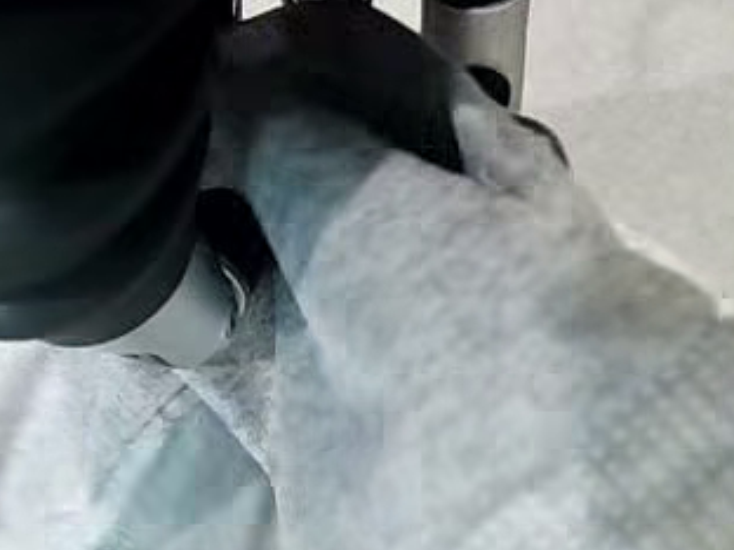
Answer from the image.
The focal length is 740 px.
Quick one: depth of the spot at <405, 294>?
3.6 inches
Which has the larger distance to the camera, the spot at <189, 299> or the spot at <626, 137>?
the spot at <626, 137>
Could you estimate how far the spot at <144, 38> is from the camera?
2.4 inches
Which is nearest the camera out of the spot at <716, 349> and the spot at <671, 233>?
the spot at <716, 349>
